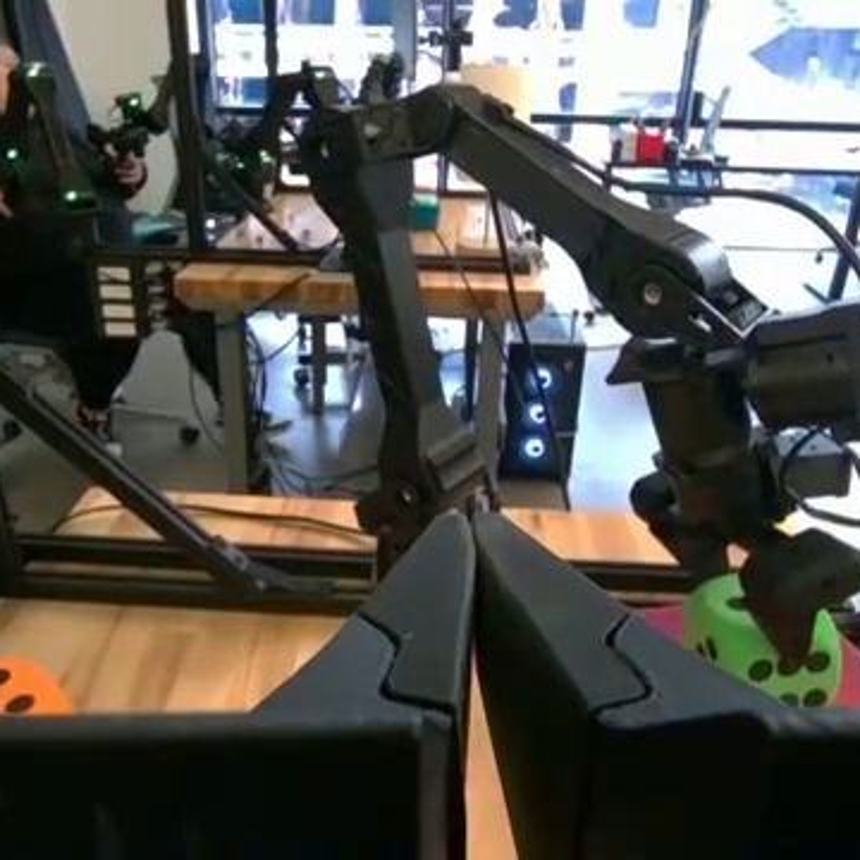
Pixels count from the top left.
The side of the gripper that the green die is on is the right.
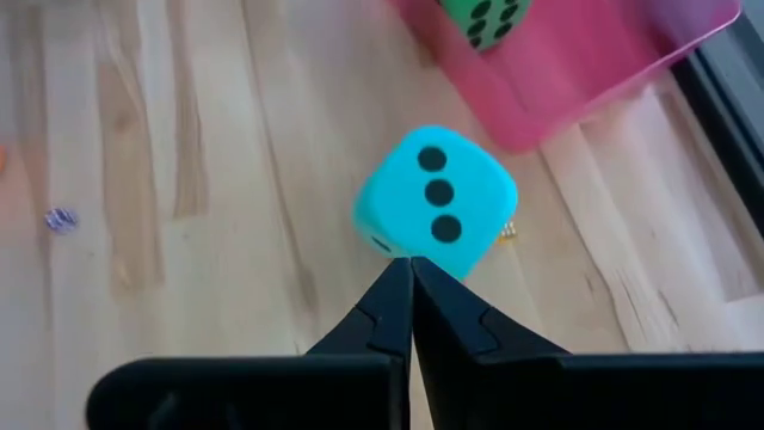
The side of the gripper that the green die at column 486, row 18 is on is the right.
